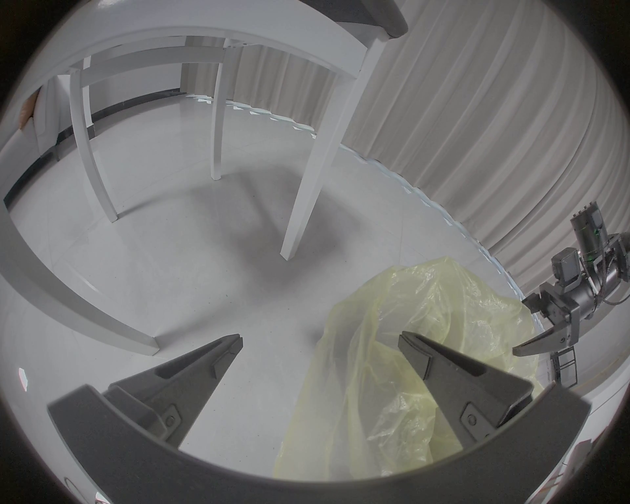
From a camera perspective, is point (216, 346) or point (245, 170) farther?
point (245, 170)

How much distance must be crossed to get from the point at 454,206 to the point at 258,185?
4.265 feet

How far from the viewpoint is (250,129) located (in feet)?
2.732

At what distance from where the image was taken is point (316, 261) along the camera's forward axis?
0.424 meters

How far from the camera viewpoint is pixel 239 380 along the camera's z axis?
0.749 ft

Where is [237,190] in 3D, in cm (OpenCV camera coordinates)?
(-24.3, -19.5, 47.8)

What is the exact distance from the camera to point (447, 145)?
30.61 inches

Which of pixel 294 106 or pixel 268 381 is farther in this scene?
pixel 294 106

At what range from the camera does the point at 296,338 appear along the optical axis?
0.303 meters

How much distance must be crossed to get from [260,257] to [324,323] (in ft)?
0.662

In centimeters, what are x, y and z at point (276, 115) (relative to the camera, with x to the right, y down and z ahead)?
(-32.2, -111.5, 111.8)

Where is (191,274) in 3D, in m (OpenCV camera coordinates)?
(-0.255, 0.041, 0.299)

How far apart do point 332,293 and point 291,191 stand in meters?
0.371

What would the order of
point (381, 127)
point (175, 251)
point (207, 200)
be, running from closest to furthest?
1. point (175, 251)
2. point (207, 200)
3. point (381, 127)

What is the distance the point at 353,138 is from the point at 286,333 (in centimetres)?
125.6

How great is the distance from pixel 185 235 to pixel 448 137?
4.456 ft

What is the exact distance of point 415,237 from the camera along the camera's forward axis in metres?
0.680

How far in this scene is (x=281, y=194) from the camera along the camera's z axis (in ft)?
1.753

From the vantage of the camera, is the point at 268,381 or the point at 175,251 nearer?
the point at 268,381

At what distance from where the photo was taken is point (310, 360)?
0.941 feet

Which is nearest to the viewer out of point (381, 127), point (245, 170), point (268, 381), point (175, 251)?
point (268, 381)

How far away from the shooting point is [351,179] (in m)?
0.790

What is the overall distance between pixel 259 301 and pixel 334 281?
18.0 centimetres
